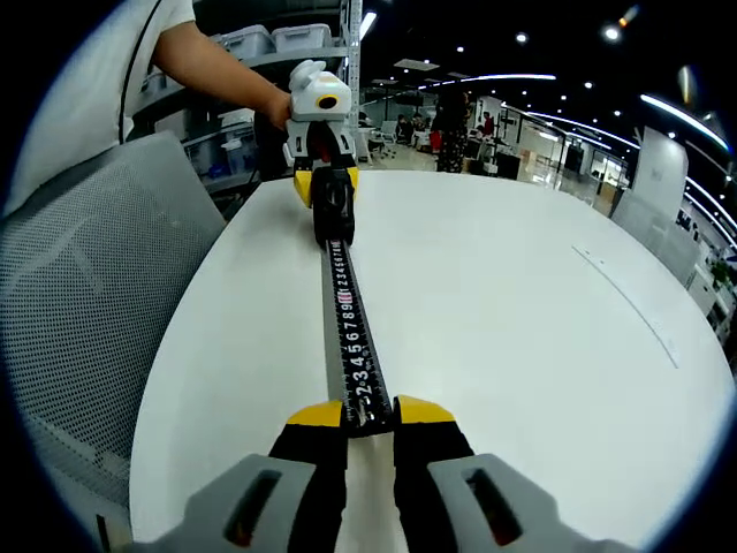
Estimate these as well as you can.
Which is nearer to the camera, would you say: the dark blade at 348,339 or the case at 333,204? the dark blade
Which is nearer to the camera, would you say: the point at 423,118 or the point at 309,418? the point at 309,418
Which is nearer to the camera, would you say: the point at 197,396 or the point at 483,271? the point at 197,396
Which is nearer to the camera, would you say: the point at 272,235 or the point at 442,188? the point at 272,235
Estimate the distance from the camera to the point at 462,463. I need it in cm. 5.5 cm
